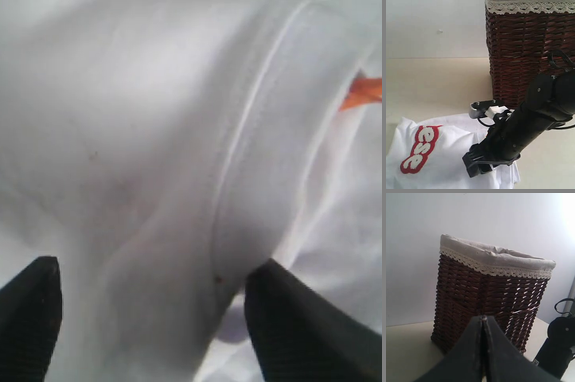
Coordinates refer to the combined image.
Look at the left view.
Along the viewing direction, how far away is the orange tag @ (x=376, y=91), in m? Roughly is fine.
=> around 0.12 metres
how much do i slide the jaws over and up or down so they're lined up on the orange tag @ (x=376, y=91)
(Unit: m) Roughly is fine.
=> right: 0.07 metres; up: 0.06 metres
